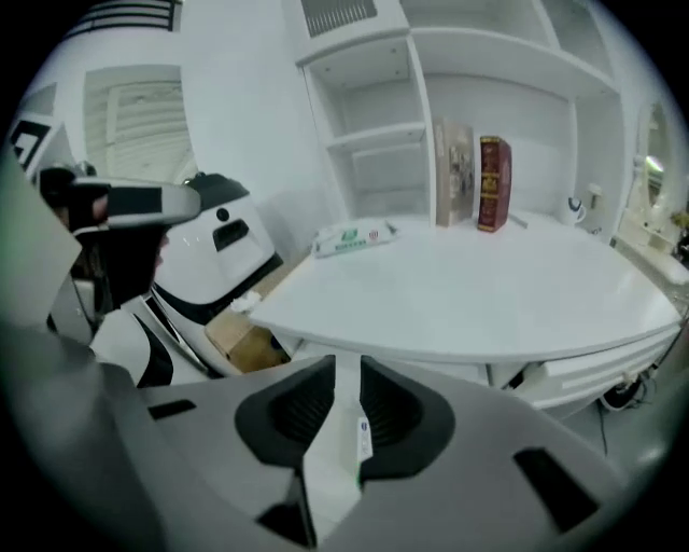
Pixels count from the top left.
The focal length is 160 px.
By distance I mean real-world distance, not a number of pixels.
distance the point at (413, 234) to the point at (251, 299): 17.6 inches.
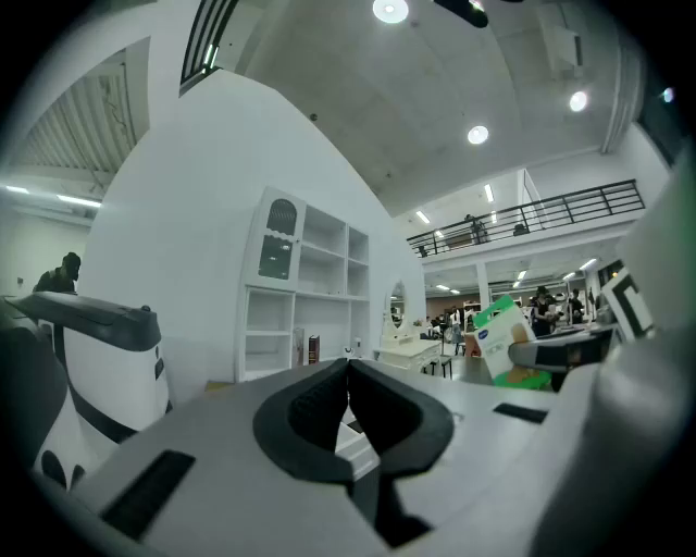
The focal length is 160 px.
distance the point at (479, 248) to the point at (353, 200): 154.5 inches.
